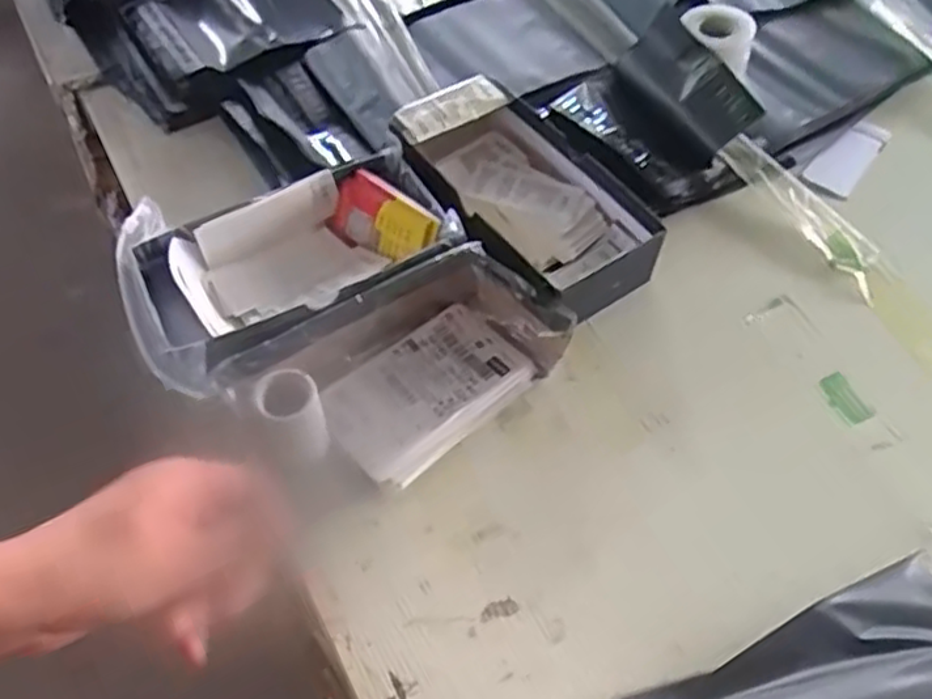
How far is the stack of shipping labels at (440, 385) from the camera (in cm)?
57.1
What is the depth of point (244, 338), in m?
0.571
